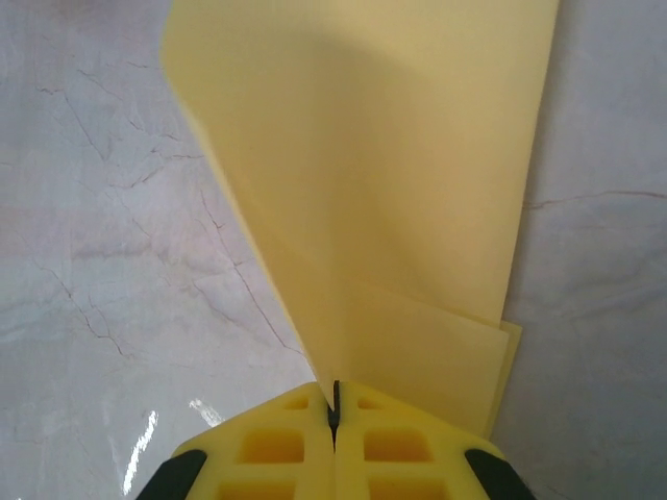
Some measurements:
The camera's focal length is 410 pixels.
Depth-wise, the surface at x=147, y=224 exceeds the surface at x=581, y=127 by 8.2 cm.
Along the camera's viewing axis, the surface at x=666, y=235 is 6.9 cm out.
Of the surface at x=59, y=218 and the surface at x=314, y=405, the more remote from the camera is the surface at x=59, y=218.
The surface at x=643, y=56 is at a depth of 7.1 cm.
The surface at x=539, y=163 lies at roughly 8.0 cm from the camera.
